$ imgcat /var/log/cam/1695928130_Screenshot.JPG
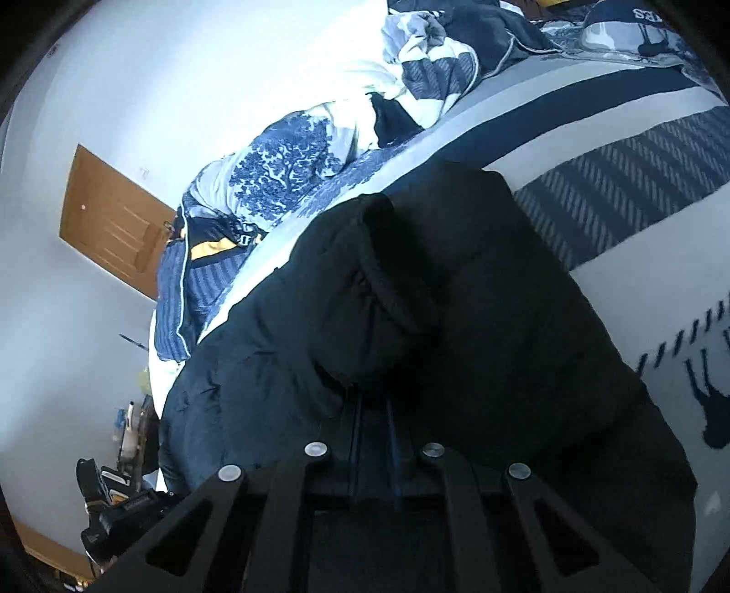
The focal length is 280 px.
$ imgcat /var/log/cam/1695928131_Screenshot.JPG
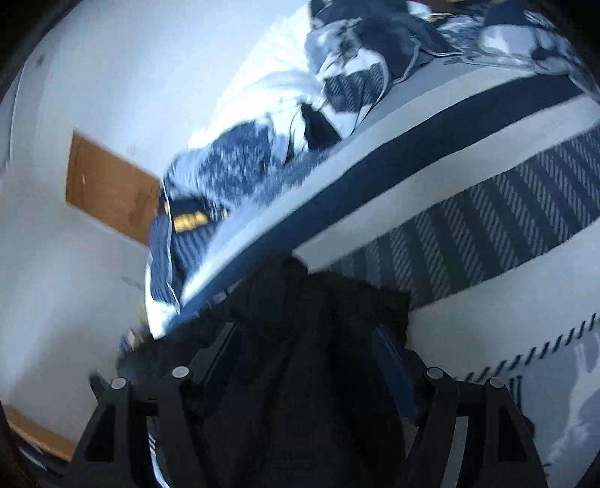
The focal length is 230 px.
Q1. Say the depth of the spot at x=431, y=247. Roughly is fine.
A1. 199 millimeters

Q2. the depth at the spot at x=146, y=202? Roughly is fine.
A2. 1827 millimeters

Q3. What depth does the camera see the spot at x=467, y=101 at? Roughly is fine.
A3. 210 millimeters

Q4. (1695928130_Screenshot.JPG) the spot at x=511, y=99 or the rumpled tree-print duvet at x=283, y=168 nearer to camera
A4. the spot at x=511, y=99

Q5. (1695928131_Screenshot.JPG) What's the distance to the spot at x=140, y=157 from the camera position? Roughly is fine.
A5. 1456 millimeters

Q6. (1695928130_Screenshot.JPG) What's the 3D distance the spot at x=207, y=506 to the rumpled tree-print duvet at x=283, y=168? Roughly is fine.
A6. 637 millimeters

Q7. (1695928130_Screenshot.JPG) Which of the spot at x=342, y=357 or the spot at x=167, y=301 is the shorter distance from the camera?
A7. the spot at x=342, y=357

